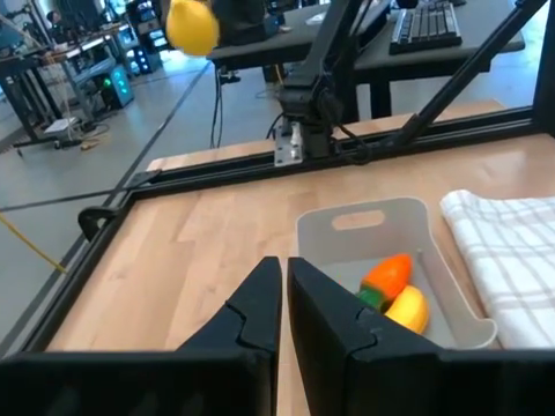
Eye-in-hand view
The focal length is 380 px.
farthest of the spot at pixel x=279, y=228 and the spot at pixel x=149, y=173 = the spot at pixel x=149, y=173
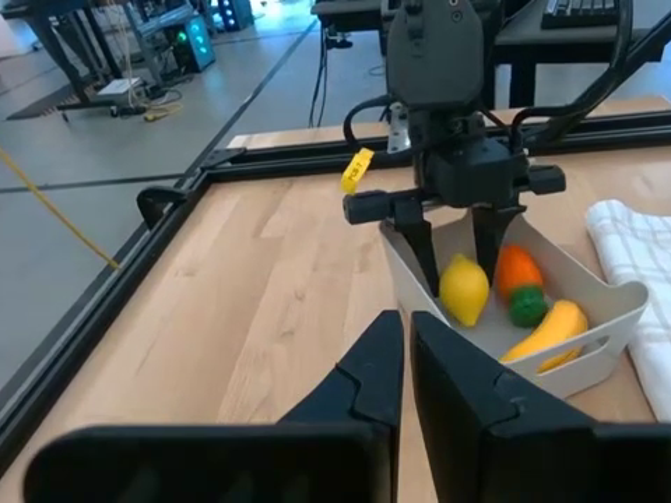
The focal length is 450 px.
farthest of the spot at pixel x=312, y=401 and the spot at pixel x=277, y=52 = the spot at pixel x=277, y=52
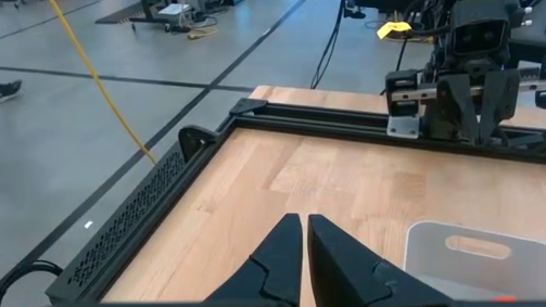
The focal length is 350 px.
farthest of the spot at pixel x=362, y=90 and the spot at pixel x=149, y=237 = the spot at pixel x=362, y=90
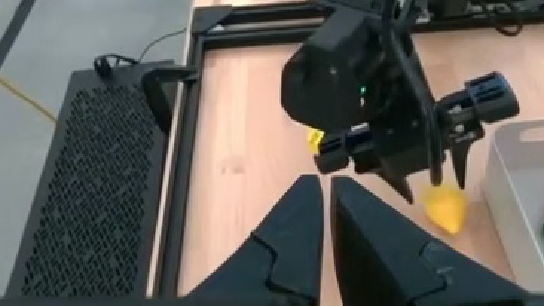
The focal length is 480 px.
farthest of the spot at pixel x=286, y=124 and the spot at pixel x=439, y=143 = the spot at pixel x=286, y=124
